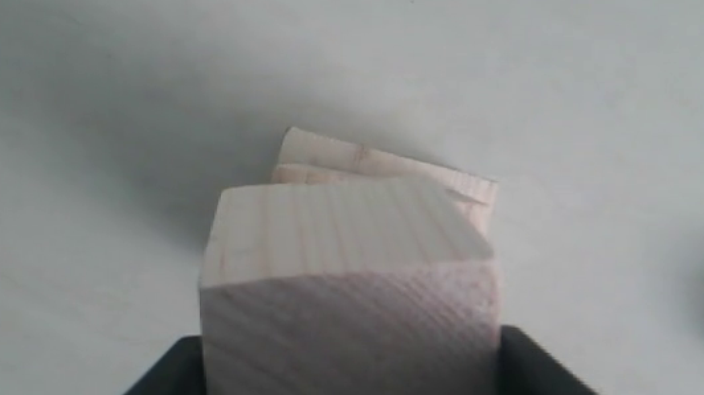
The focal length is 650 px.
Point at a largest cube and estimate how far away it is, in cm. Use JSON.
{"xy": [350, 292], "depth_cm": 10.3}
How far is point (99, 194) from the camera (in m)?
0.327
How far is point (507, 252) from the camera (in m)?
0.310
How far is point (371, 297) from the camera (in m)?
0.104
